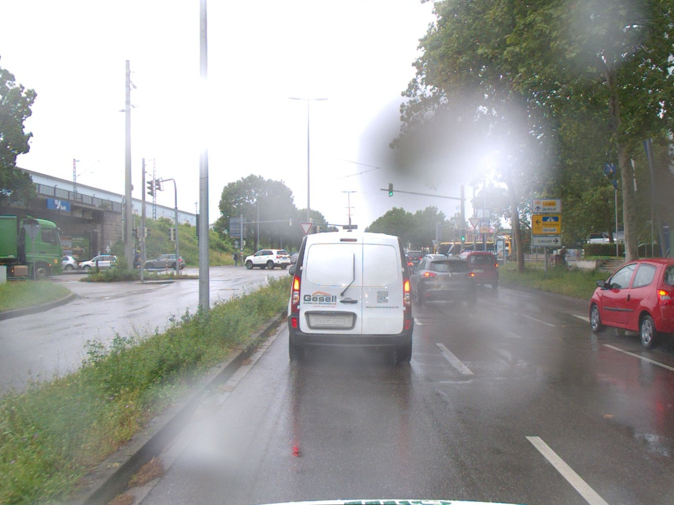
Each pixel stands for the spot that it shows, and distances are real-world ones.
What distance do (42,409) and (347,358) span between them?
4117 mm

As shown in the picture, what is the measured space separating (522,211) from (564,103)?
24.5ft

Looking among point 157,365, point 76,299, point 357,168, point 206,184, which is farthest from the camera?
point 76,299

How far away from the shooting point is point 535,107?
2750 centimetres

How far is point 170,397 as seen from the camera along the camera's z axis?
603 cm

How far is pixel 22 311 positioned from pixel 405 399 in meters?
15.3

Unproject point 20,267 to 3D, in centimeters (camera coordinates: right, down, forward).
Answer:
(-1977, 88, 4331)

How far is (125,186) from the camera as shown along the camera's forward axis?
42.6m

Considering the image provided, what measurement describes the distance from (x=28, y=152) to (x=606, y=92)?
18506 mm

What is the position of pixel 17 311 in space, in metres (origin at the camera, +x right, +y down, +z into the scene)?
(-9.29, 1.65, 20.16)

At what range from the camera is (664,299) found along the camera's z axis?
10.8 m

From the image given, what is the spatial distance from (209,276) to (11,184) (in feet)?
48.2

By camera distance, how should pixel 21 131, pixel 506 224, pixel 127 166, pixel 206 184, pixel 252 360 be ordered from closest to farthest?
pixel 252 360 → pixel 206 184 → pixel 21 131 → pixel 506 224 → pixel 127 166

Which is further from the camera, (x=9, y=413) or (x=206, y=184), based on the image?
(x=206, y=184)

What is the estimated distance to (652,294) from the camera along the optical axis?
36.7 ft

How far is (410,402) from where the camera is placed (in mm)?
8767

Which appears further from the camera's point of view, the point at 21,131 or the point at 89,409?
the point at 21,131

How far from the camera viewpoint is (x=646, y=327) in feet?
37.4

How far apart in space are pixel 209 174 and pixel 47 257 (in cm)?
3615

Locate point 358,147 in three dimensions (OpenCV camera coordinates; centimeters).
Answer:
(28, -130, 885)

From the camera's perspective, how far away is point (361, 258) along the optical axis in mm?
8888

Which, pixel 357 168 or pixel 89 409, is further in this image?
pixel 357 168

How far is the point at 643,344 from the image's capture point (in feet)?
36.3
